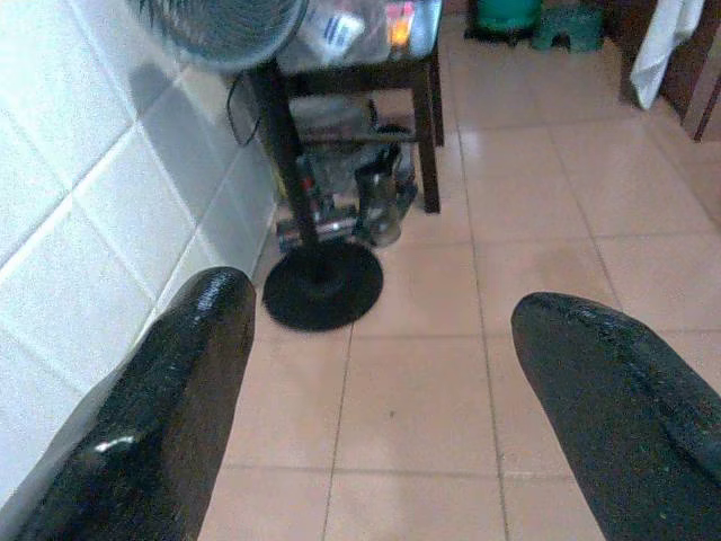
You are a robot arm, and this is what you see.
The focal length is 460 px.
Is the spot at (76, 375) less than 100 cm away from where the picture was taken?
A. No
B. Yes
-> B
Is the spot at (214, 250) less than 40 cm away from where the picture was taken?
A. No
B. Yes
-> A
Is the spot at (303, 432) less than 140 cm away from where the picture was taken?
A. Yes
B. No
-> A
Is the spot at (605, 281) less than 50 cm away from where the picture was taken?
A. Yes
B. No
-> B
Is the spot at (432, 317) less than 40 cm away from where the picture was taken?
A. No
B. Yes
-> A
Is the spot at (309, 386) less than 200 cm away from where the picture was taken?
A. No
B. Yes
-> B
